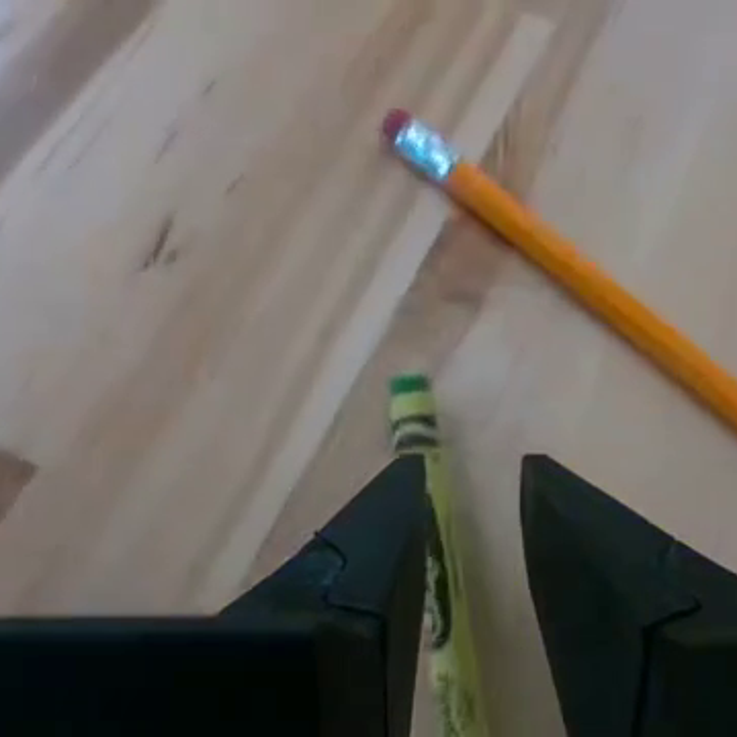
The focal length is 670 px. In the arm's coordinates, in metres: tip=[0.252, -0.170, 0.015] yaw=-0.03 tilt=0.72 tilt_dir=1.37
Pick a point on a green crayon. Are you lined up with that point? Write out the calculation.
Green crayon: at (416, 416)
Where the gripper would land if lowered straight down: (453, 512)
Offset right in the image ≈ -0.008 m
Offset up in the image ≈ 0.019 m
Image right, in the arm's axes = (cos(yaw), sin(yaw)) = (cos(-0.03), sin(-0.03)) = (1.000, -0.030)
Image up, in the arm's axes = (-sin(yaw), cos(yaw)) = (0.030, 1.000)
Move = offset right × image right + offset up × image up = -0.008 × (1.000, -0.030) + 0.019 × (0.030, 1.000) = (-0.007, 0.019) m
Goal = tip + move = (0.252, -0.170) + (-0.007, 0.019) = (0.245, -0.151) m
Distance to move = √((-0.007)² + 0.019²) = 0.02025 m
Lined up (within 0.02 m)? 0.02025 ≥ 0.02, so no
